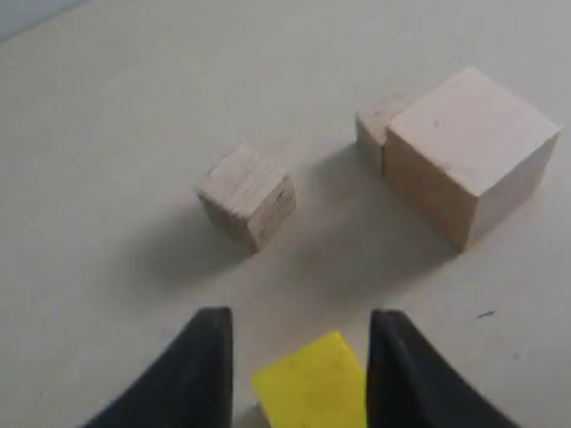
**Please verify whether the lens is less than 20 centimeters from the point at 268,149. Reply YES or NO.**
NO

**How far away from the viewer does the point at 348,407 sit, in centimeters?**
Roughly 34.5 centimeters

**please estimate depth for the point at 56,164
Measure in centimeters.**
Roughly 53.1 centimeters

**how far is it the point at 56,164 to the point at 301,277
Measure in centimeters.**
Roughly 23.7 centimeters

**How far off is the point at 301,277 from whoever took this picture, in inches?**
Roughly 17.7 inches

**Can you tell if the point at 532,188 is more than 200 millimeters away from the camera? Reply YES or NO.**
YES

